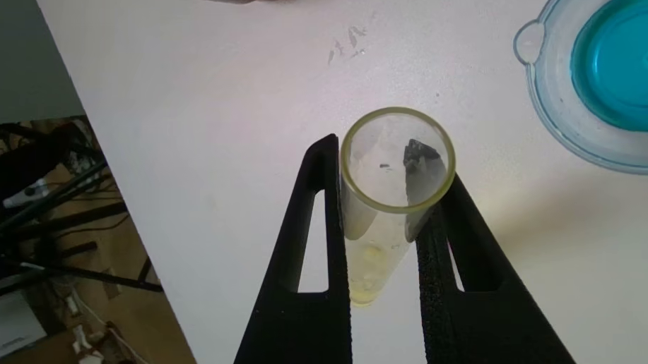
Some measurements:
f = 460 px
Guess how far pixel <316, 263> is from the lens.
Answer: roughly 33.3 centimeters
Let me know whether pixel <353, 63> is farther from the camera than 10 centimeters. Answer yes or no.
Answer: yes
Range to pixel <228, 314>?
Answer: roughly 40.3 centimeters
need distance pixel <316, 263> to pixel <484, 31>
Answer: roughly 19.2 centimeters
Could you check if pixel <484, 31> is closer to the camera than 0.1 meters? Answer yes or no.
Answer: no
